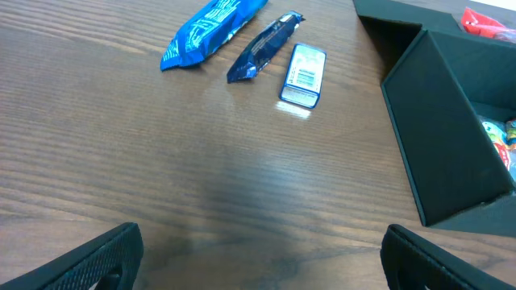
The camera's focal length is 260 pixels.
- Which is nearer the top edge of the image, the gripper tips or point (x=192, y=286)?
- The gripper tips are closer to the top edge than point (x=192, y=286).
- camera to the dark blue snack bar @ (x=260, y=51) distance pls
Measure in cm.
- That's 27.8 cm.
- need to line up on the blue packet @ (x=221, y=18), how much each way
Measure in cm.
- 4.1 cm left and 7.1 cm up, then it's aligned.
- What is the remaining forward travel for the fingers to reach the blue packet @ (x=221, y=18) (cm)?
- The blue packet @ (x=221, y=18): 23.6 cm.
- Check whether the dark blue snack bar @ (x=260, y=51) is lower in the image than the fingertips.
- No.
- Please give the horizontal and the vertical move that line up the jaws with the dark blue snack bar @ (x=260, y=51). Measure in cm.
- About 0.1 cm right and 4.0 cm up.
